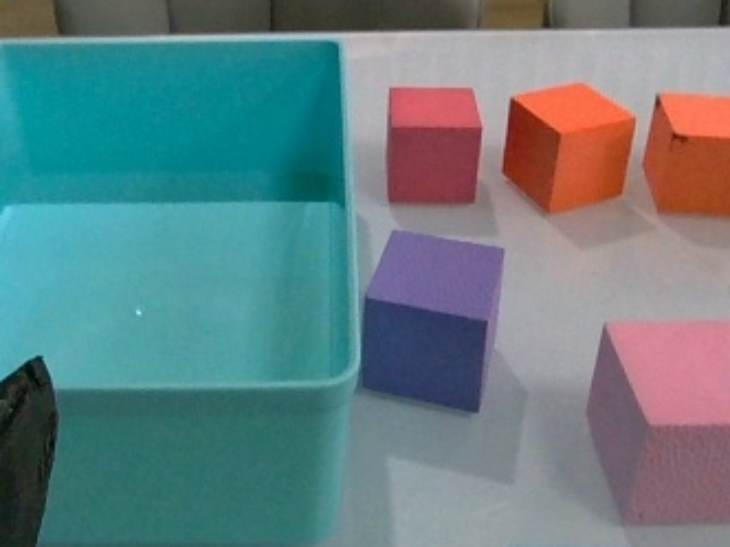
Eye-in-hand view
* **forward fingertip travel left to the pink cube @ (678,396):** 0.17 metres.
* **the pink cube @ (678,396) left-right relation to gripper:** Right.
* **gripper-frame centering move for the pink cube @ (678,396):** 0.14 metres right; 0.18 metres down.
